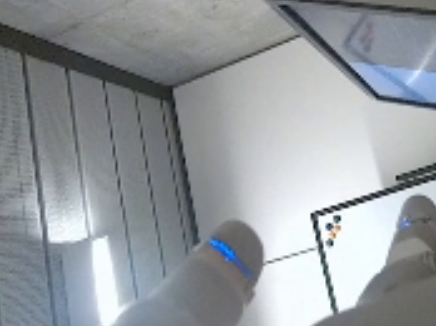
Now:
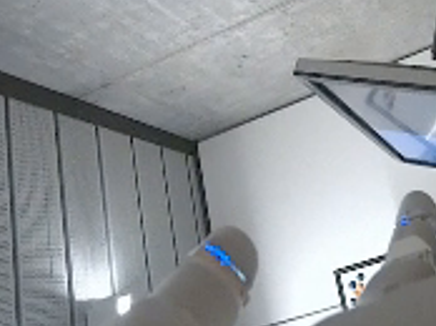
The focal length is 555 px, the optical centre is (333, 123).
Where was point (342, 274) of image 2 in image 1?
[319, 217]
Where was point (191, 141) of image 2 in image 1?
[166, 87]
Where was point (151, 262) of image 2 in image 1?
[127, 206]
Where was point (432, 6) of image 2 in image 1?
out of view
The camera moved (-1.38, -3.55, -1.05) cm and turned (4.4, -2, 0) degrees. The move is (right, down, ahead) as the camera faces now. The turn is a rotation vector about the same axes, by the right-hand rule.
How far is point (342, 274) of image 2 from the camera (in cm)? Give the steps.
Same point in image 1: (319, 217)
Lens distortion: small, but non-square pixels can throw off triangulation
Estimated depth ≈ 212.2 cm
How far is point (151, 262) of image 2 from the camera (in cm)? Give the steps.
Same point in image 1: (127, 206)
Lens distortion: small, but non-square pixels can throw off triangulation
Estimated depth ≈ 223.7 cm
